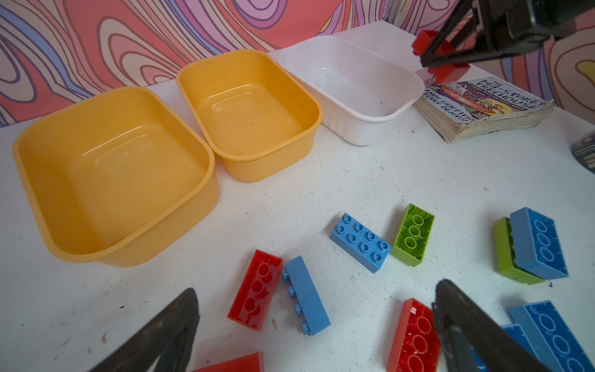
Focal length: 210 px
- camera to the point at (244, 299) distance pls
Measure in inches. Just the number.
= 8.2
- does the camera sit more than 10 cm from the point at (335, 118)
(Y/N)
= Y
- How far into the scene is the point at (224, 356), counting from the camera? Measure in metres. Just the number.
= 0.198
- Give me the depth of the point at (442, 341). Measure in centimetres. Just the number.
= 8.4
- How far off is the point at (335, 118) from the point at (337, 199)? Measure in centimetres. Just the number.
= 12.7
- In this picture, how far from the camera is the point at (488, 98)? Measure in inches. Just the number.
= 15.4
